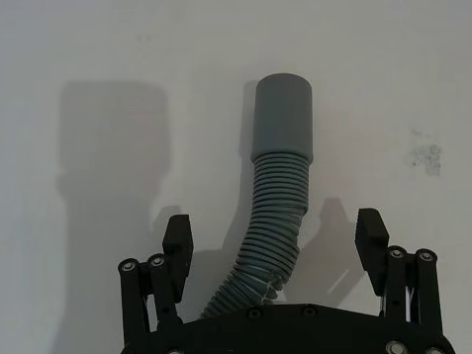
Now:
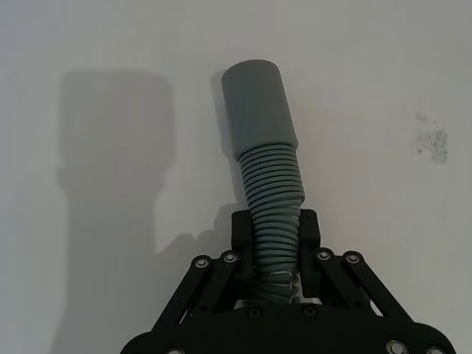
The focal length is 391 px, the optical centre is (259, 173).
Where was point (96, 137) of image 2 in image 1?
[110, 146]
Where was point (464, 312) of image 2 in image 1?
[455, 318]
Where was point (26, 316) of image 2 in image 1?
[40, 314]
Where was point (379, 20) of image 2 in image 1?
[377, 40]
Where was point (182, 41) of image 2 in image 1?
[192, 57]
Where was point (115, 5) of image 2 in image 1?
[129, 22]
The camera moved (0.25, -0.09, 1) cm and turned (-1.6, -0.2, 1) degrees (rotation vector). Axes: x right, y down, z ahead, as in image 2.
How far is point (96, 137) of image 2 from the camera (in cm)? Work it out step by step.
Same point in image 1: (110, 146)
Lens distortion: small
Without the rotation = (110, 146) rotated by (1.6, 0.2, -1) degrees = (111, 138)
Shift in x = 111 − 96 = 15 px
Pixels from centre = 111 − 259 = -148 px
Depth = (focal length × move right − pixels from centre × move ahead) ÷ shift = (391 × 0.25 − (-148) × 1) ÷ 15 = (97.75 − (-148)) ÷ 15 = 245.75 ÷ 15 = 16.4 cm
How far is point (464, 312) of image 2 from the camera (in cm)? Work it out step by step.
Same point in image 1: (455, 318)
Lens distortion: small
Without the rotation = (455, 318) rotated by (1.6, 0.2, -1) degrees = (457, 303)
Shift in y = 303 − 312 = -9 px, too small to triangulate
Depth ≈ 16.0 cm
